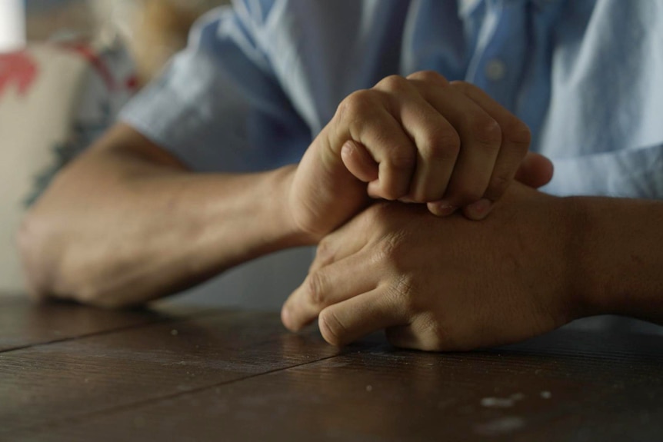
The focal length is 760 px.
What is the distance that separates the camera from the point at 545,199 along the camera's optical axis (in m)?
0.49

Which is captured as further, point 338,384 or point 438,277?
point 438,277

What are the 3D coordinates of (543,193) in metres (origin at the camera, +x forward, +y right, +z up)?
(0.50, 0.14, 0.02)

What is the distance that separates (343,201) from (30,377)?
0.21 m

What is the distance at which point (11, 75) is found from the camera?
1.23 meters

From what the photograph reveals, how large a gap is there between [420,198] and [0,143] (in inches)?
37.5

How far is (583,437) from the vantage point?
10.5 inches

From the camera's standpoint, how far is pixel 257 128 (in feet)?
2.94

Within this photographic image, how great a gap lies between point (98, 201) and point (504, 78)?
419 mm

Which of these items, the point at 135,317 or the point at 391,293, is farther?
the point at 135,317

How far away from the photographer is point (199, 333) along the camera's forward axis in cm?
55

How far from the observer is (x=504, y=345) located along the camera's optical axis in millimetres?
467

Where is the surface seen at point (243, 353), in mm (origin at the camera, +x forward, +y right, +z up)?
(454, -53, -79)

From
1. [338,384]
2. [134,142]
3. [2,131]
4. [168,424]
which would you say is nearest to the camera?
[168,424]

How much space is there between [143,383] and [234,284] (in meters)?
0.86

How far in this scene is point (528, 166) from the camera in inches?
20.3

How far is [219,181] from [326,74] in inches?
7.2

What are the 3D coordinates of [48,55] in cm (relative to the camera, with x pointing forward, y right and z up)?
(122, -45, 26)

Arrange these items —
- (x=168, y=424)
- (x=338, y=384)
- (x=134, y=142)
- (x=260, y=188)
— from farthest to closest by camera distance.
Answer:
(x=134, y=142) → (x=260, y=188) → (x=338, y=384) → (x=168, y=424)

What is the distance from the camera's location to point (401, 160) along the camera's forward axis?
433 millimetres

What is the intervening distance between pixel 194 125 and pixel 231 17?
0.47ft

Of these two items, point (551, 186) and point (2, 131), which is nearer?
point (551, 186)

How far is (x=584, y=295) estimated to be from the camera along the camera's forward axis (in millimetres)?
455
